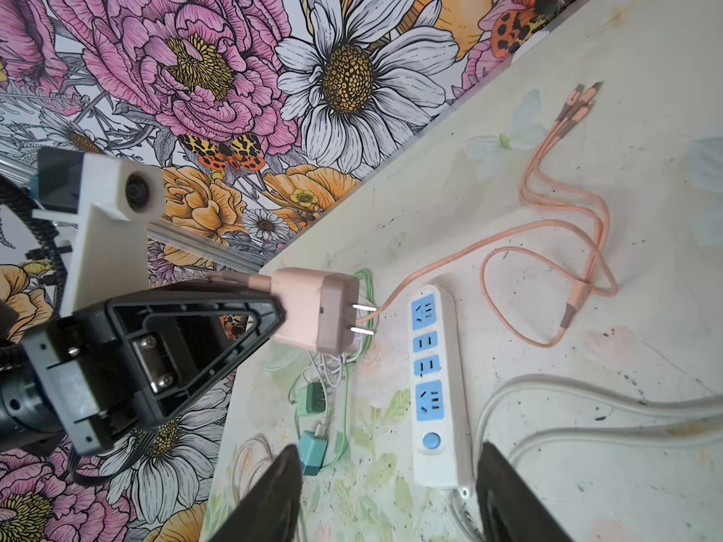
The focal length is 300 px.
Loading items starting from the right side of the image, is the pink plug at [310, 310] loaded before or after the power strip at [434, 375]? after
If a photographer sorted just the power strip at [434, 375] and the pink plug at [310, 310] into near and far layers, would the pink plug at [310, 310] go in the foreground or the background? the foreground
To bring the power strip at [434, 375] toward the pink plug at [310, 310], should the gripper drag it leftward in the image? yes
